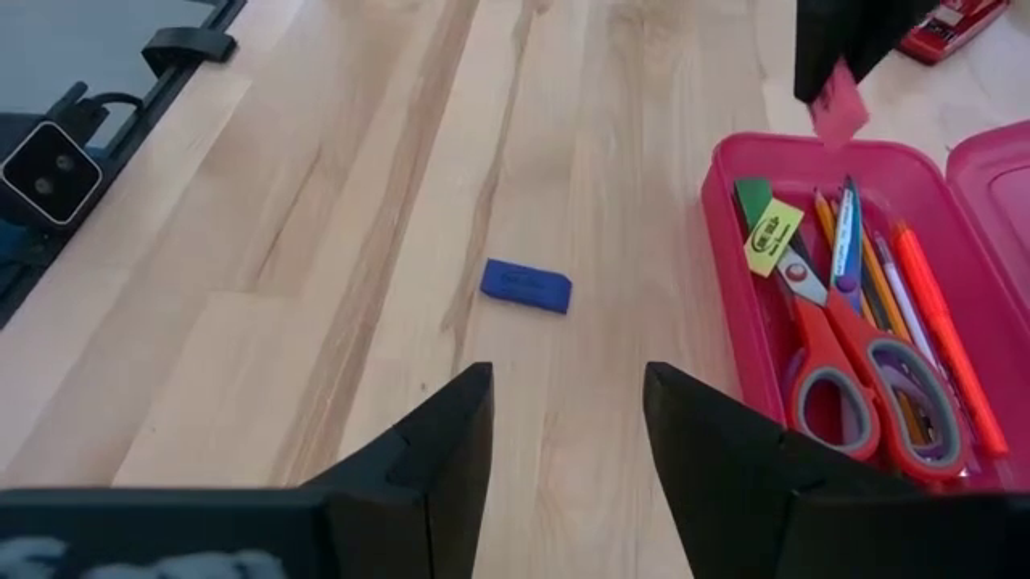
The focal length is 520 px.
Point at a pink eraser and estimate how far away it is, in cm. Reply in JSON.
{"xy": [839, 111], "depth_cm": 21.2}
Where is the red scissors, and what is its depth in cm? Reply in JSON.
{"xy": [856, 359], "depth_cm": 25.5}
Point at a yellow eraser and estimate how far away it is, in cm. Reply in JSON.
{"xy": [770, 235], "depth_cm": 29.9}
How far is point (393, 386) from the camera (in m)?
0.26
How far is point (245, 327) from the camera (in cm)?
27.2
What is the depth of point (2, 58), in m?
0.37
